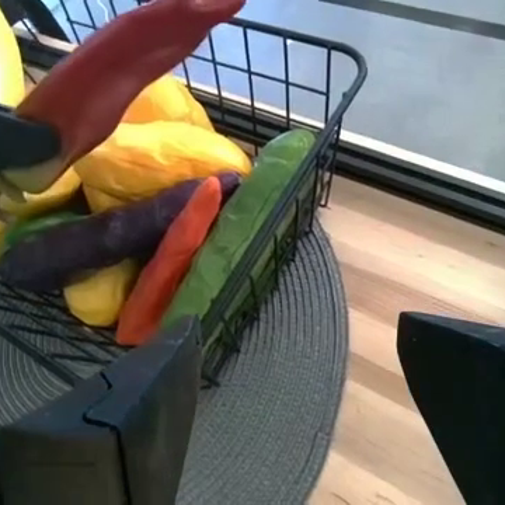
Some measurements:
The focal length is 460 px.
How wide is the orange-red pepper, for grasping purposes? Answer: About 2.1 cm.
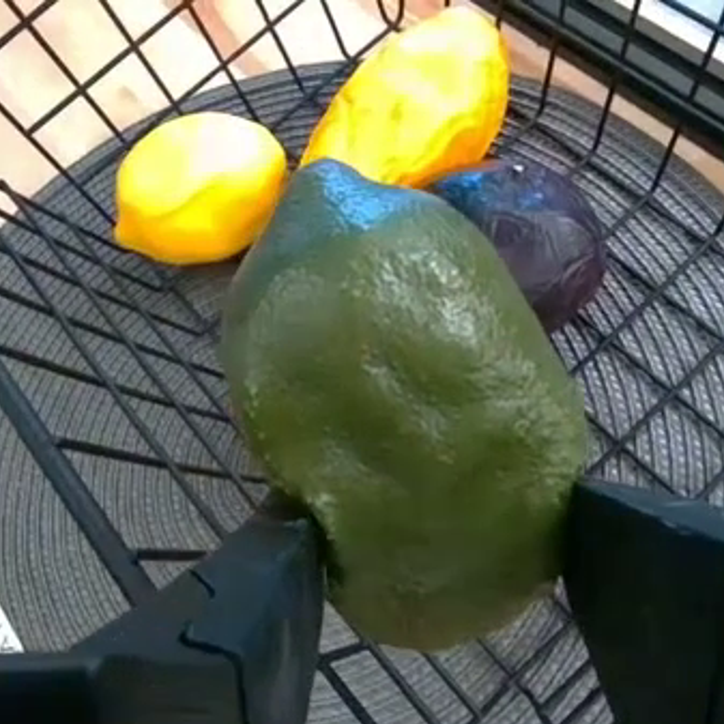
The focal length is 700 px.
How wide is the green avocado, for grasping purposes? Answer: About 4.4 cm.
